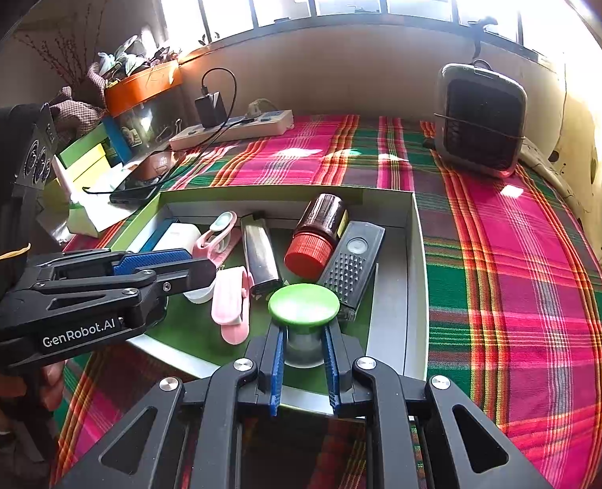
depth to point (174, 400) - 5.5 cm
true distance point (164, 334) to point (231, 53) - 58.9 cm
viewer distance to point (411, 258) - 14.9 cm
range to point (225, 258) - 18.4 cm
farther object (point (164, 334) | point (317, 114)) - Point (317, 114)
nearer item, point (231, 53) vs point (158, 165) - Point (158, 165)
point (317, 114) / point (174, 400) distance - 53.0 cm
